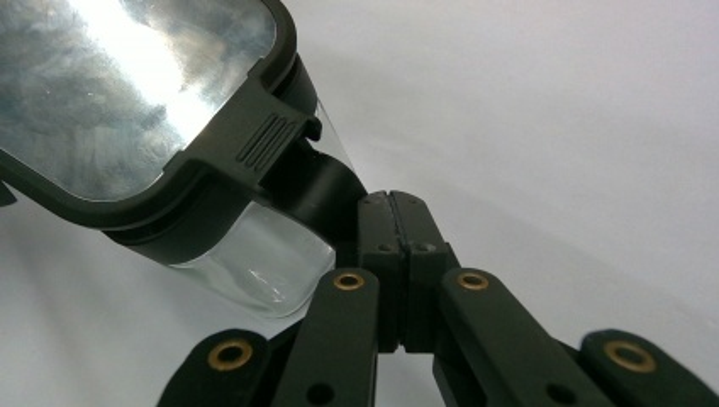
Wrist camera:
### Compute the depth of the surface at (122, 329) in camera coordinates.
about 17.9 cm

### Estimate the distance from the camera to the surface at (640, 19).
about 18.5 cm

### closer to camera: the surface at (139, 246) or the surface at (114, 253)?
the surface at (139, 246)

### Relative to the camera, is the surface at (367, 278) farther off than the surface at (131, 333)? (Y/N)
N

